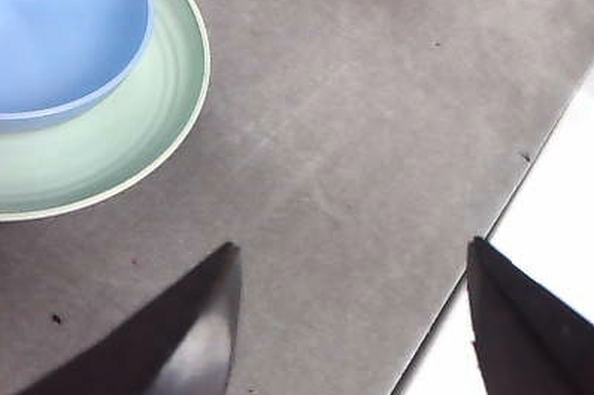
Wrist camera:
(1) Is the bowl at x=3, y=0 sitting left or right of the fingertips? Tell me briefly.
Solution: Relative to the end effector, the bowl at x=3, y=0 falls on the left.
